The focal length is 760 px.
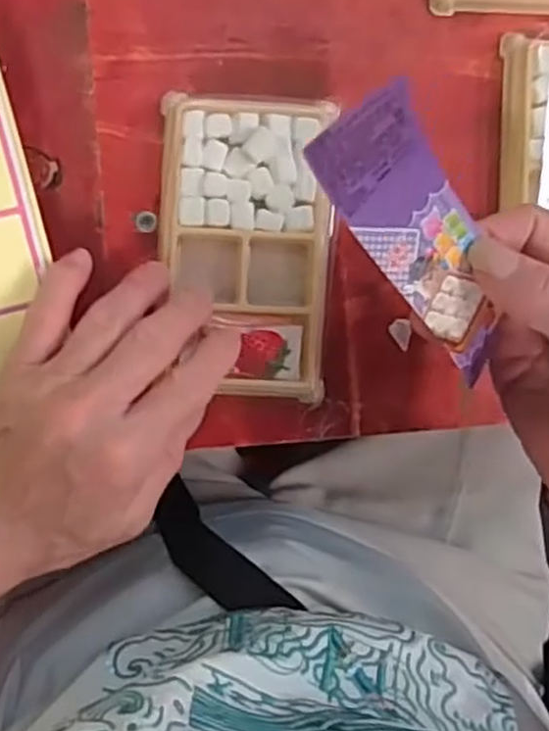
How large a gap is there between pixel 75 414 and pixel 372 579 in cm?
18.9

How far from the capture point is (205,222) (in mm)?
346

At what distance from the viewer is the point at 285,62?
360mm

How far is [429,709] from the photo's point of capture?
0.311 m

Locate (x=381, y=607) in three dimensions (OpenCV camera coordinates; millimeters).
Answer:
(50, 116, 376)

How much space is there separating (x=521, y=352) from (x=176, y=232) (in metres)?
0.155

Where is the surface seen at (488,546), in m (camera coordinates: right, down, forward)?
(0.131, 0.113, 0.495)

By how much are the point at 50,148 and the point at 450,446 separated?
1.026 ft

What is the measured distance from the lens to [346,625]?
0.326m

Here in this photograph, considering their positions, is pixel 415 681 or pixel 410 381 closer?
pixel 415 681

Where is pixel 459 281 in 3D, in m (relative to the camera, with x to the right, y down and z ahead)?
(0.065, -0.030, 0.283)

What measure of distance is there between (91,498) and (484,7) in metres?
0.291

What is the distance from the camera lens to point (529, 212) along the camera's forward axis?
0.285m

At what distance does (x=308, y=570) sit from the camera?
376 mm

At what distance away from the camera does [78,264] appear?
0.316 m

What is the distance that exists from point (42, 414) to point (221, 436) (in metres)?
0.096

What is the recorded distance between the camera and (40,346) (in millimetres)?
298

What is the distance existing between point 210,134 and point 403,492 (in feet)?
0.886

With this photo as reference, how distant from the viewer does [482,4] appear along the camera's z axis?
37.2cm
